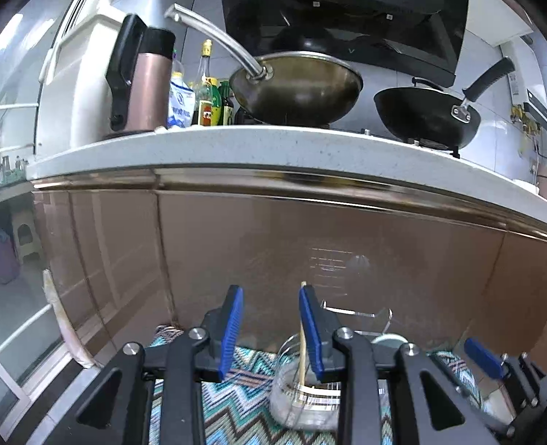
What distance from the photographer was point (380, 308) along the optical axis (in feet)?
0.938

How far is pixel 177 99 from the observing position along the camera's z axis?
0.444 metres

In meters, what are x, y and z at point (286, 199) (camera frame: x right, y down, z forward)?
(0.015, -0.027, 0.257)

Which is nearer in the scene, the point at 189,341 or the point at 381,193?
the point at 189,341

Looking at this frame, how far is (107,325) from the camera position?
40.9cm

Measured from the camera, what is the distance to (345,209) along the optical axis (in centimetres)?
25.1

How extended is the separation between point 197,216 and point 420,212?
0.286 m

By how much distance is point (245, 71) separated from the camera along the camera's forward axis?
0.365 meters

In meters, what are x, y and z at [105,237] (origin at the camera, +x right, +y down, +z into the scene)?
(-0.304, 0.024, 0.322)

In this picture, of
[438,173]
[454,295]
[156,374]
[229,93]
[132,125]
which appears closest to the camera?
[156,374]

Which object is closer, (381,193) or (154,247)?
(381,193)

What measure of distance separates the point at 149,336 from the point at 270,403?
31.7cm

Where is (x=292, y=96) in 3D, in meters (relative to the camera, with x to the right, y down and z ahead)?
(0.041, -0.263, 0.412)

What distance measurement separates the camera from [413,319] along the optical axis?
11.23 inches

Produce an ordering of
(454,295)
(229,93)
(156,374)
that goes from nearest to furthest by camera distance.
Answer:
(156,374), (454,295), (229,93)

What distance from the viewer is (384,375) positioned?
0.061m

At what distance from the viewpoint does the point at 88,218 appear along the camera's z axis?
0.318 metres

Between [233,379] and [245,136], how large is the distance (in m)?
0.329

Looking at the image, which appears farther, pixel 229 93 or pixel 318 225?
pixel 229 93

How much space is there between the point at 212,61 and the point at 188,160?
0.750 m

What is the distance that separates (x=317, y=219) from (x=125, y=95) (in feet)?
1.267

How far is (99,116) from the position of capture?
331 mm

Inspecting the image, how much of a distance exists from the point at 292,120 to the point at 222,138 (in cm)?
30.8
